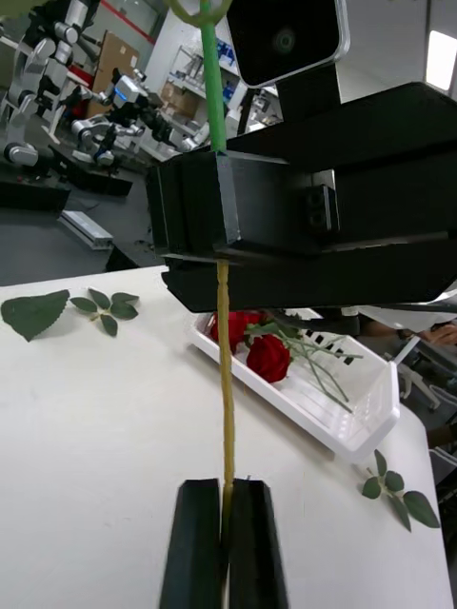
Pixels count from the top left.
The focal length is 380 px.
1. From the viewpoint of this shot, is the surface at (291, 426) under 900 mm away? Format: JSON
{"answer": true}
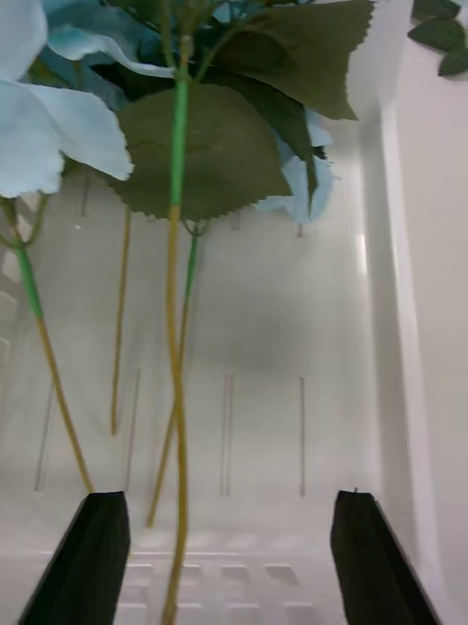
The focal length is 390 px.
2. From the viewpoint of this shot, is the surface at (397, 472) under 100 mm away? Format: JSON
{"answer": false}
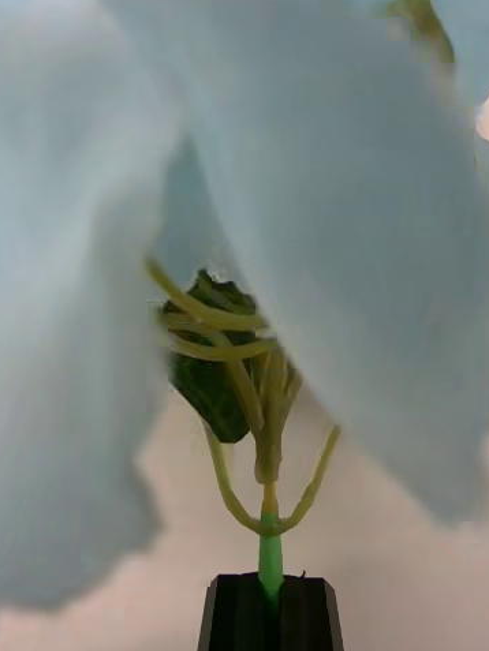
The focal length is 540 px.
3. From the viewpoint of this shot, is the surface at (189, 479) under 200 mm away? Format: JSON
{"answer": true}
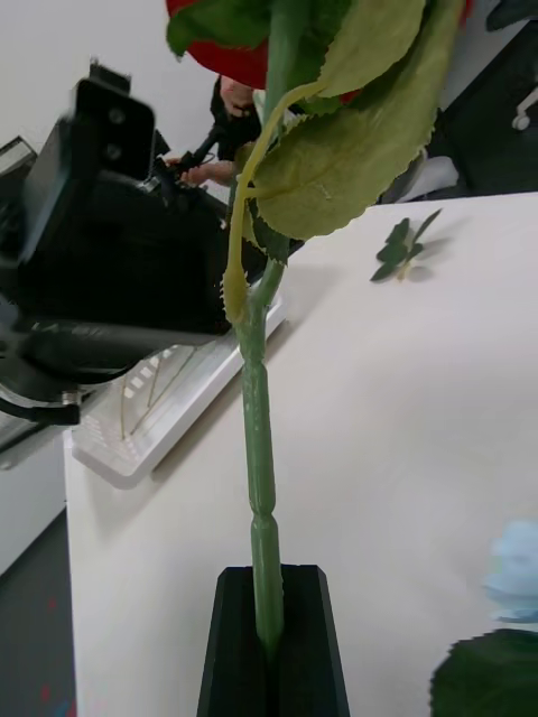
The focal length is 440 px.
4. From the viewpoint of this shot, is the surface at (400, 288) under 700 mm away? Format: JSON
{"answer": true}
